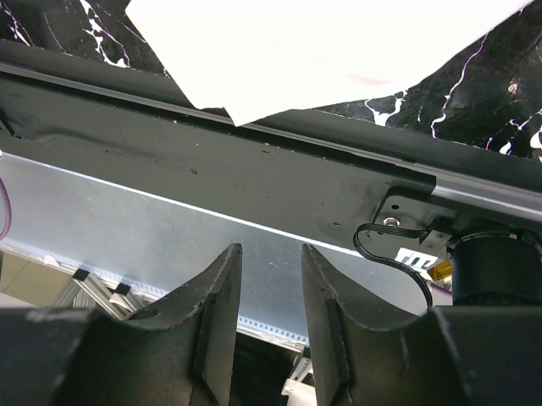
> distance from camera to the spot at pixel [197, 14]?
approximately 20.4 centimeters
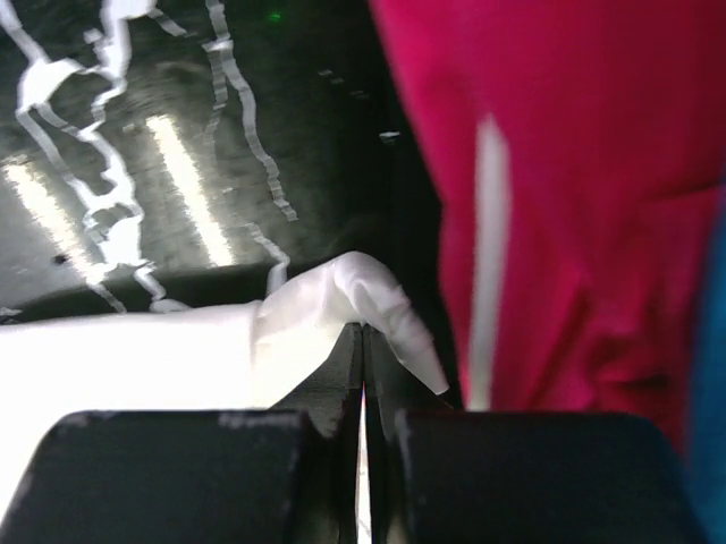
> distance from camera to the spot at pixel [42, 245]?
approximately 13.1 centimeters
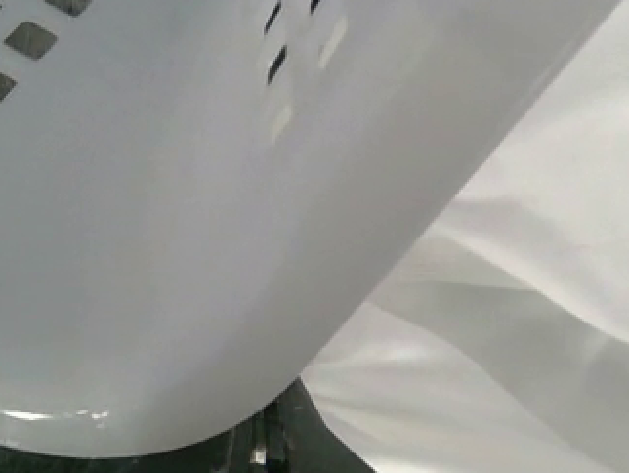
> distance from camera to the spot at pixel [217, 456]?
approximately 9.0 centimeters
